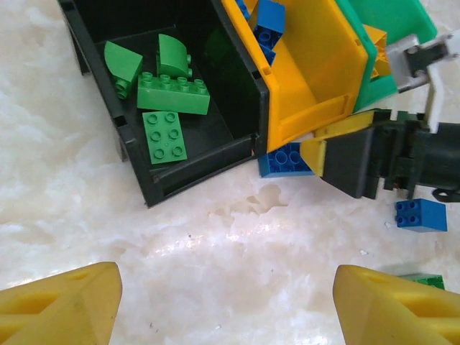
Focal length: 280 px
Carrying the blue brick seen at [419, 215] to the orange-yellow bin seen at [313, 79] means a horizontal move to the left in the frame.
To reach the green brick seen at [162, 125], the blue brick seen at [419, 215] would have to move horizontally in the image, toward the left.
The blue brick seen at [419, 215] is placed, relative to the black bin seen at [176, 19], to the right in this shot.
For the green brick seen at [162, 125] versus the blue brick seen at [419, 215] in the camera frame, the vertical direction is up.
